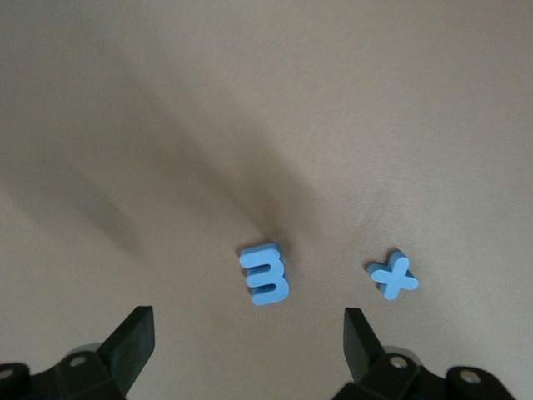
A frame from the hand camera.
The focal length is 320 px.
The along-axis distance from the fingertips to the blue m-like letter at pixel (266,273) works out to 3.0 cm.
